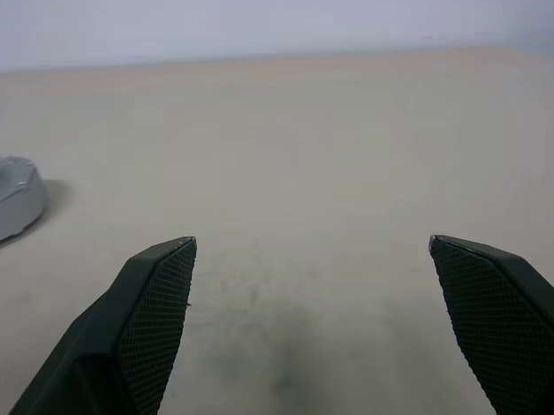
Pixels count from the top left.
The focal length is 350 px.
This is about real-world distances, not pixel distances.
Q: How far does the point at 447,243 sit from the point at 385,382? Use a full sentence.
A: distance from the point at 385,382 to the point at 447,243 is roughly 5.7 cm
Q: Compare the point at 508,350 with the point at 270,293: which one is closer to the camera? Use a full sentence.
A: In this photo, of the point at 508,350 and the point at 270,293, the one closer to the camera is the point at 508,350.
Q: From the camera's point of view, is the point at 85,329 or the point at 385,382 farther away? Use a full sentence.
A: In terms of distance to the camera, between the point at 385,382 and the point at 85,329 the larger belongs to the point at 385,382.
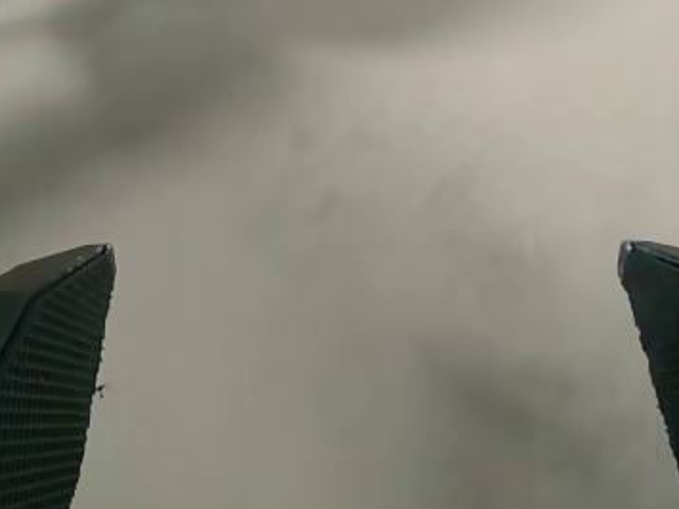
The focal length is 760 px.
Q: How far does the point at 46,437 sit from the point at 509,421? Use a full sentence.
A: distance from the point at 509,421 to the point at 46,437 is roughly 9.4 cm
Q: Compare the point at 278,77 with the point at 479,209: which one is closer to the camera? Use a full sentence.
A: In this photo, of the point at 278,77 and the point at 479,209, the one closer to the camera is the point at 479,209.
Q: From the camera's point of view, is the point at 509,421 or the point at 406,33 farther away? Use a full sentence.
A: In terms of distance to the camera, between the point at 406,33 and the point at 509,421 the larger belongs to the point at 406,33.
